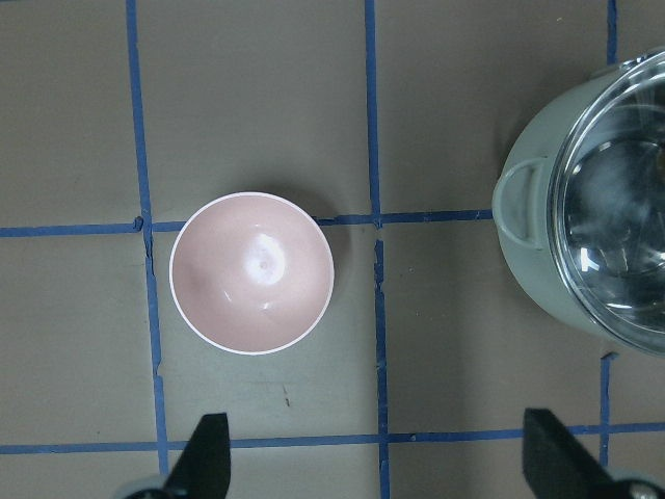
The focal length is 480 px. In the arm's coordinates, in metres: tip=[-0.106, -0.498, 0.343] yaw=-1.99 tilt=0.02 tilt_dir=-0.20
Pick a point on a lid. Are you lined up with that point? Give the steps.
Lid: pixel (606, 229)
Where the gripper would land: (349, 278)
Offset right in the picture ≈ 0.238 m
Offset up in the picture ≈ 0.051 m
Picture right, in the arm's axes = (cos(yaw), sin(yaw)) = (cos(-1.99), sin(-1.99)) = (-0.407, -0.913)
Picture up, in the arm's axes = (-sin(yaw), cos(yaw)) = (0.913, -0.407)
Move = offset right × picture right + offset up × picture up = 0.238 × (-0.407, -0.913) + 0.051 × (0.913, -0.407) = (-0.050, -0.238) m
Target = tip + move = (-0.106, -0.498) + (-0.050, -0.238) = (-0.156, -0.736) m
Length of the move = √((-0.050)² + (-0.238)²) = 0.243 m
Lined up (within 0.02 m)? 0.243 ≥ 0.02, so no
